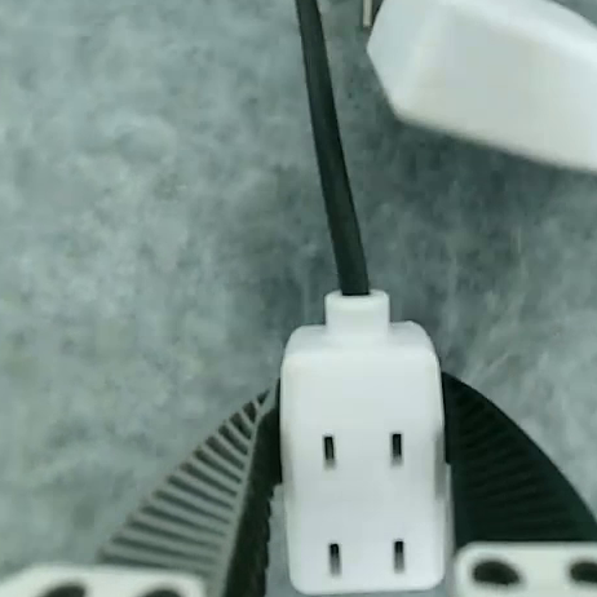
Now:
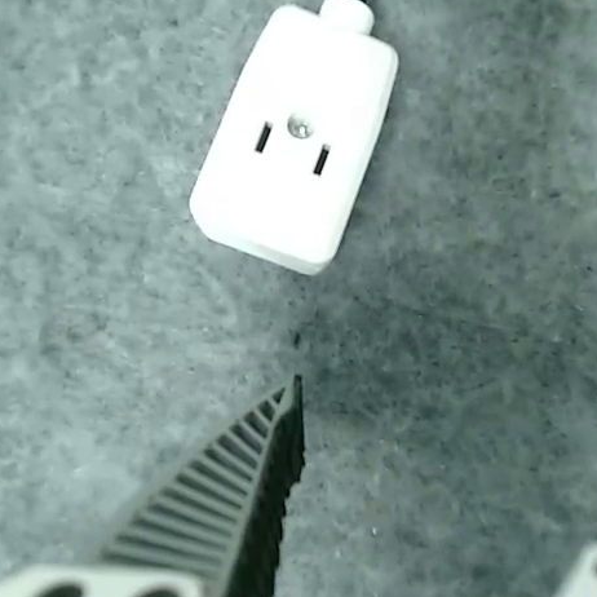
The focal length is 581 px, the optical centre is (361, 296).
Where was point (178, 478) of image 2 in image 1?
on the gripper
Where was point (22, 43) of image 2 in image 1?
out of view
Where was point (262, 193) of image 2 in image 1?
out of view
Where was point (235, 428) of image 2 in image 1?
on the gripper
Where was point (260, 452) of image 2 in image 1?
on the gripper
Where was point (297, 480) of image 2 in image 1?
on the gripper
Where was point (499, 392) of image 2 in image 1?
out of view
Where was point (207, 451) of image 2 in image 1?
on the gripper
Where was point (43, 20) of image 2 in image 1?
out of view
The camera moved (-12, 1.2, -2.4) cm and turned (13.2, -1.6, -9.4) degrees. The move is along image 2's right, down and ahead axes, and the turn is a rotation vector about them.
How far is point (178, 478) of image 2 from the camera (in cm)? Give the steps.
In image 1: it moves with the camera, so can't triangulate
Estimated depth: about 9.1 cm
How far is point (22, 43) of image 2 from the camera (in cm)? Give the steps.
In image 1: out of view, so can't triangulate
Estimated depth: about 12.8 cm
